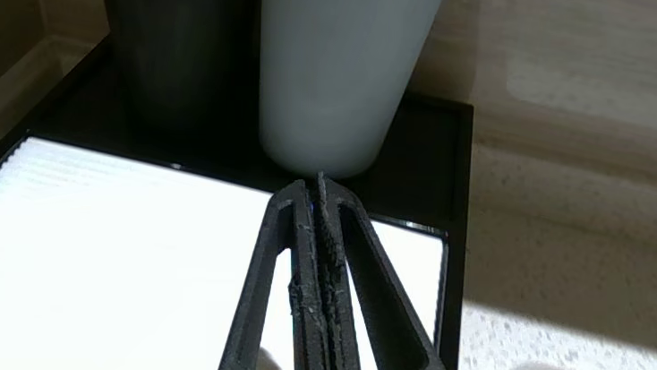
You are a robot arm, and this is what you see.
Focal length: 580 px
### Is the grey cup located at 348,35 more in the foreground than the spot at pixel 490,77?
Yes

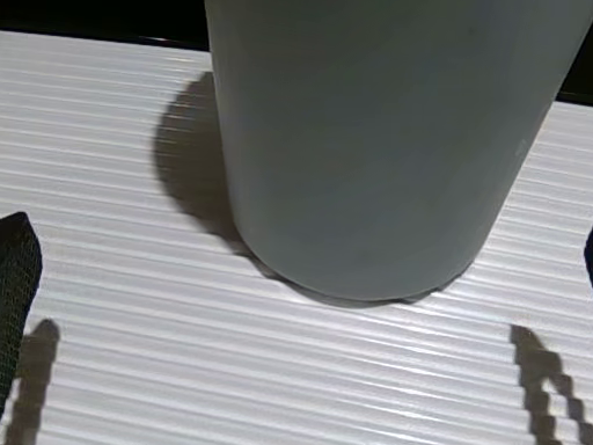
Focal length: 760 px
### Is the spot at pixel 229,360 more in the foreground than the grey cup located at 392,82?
No

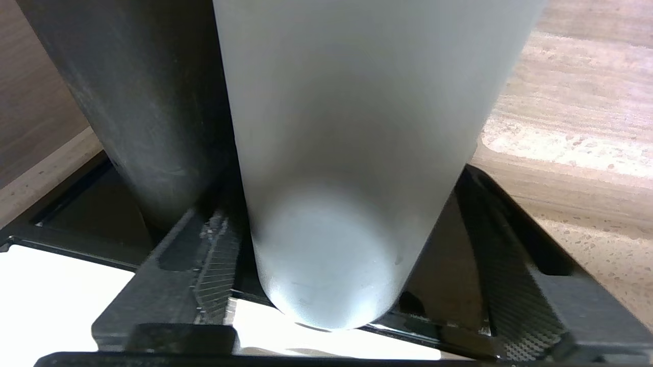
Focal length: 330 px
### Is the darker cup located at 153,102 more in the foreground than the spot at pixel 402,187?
No

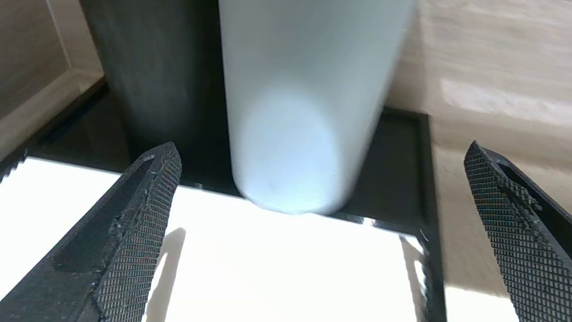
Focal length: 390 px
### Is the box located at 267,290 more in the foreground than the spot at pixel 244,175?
Yes

